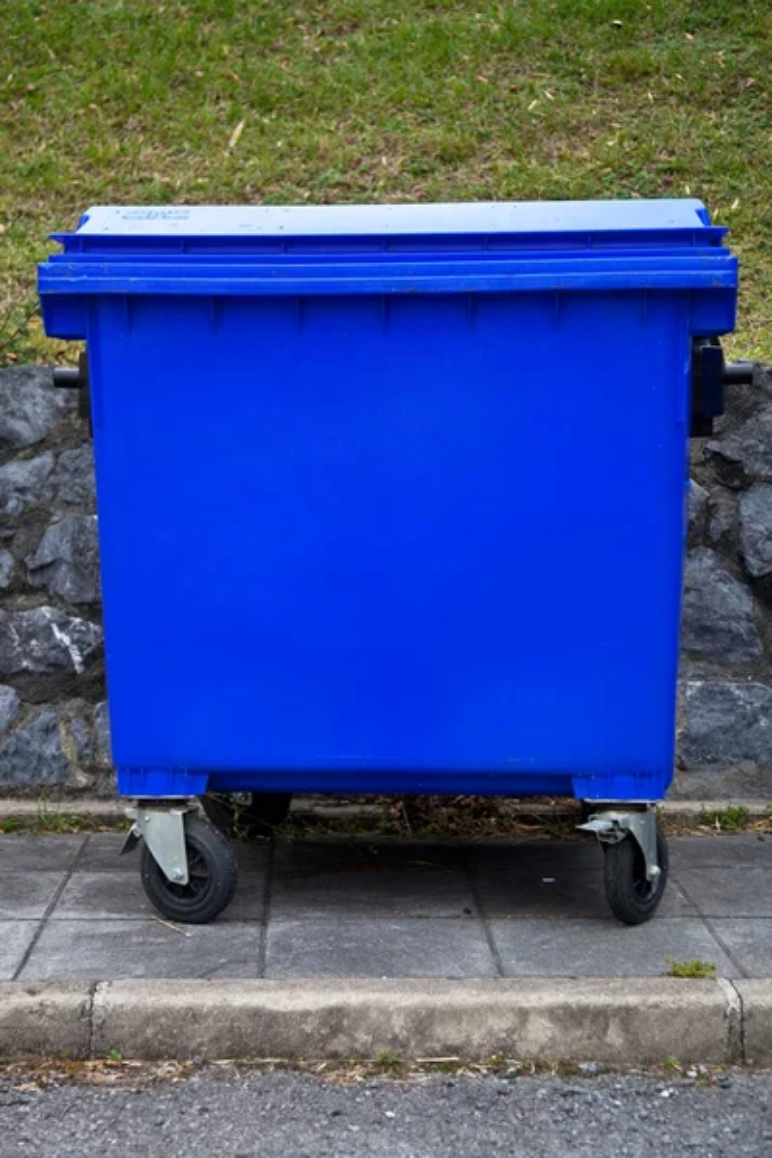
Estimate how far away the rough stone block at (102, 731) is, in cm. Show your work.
Endpoints: (100, 702), (104, 769)
Physical size: about 20.5 cm
Size in the image = sqrt((104 - 100)^2 + (769 - 702)^2) = 67 px
Focal length: about 1710 px
Distance from the camera = focal length * physical size / size in the image = 1710 * 20.5 / 67 = 523.2 cm
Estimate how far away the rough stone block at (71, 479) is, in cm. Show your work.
Endpoints: (85, 443), (85, 507)
Physical size: about 19.9 cm
Size in the image = 507 - 443 = 64 px
Distance from the camera = focal length * physical size / size in the image = 1710 * 19.9 / 64 = 531.7 cm
